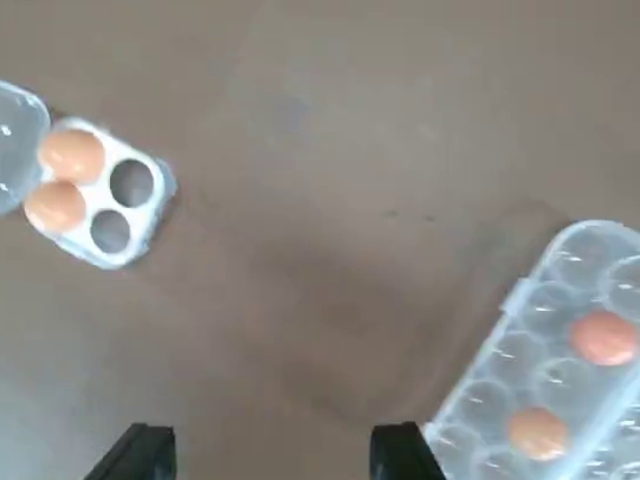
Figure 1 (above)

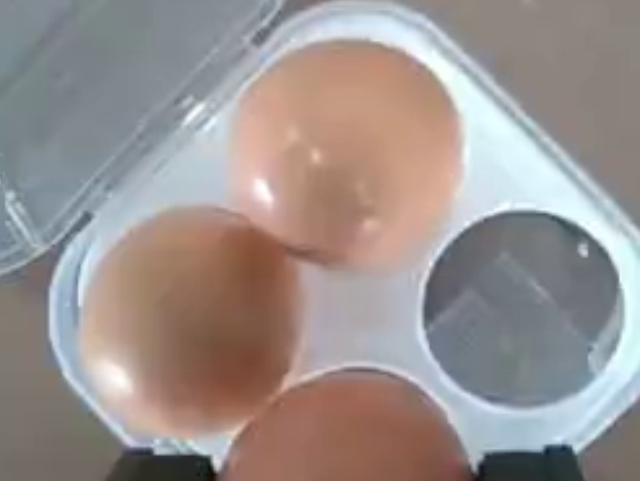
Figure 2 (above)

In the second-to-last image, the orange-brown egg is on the left.
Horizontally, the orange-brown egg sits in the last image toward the left.
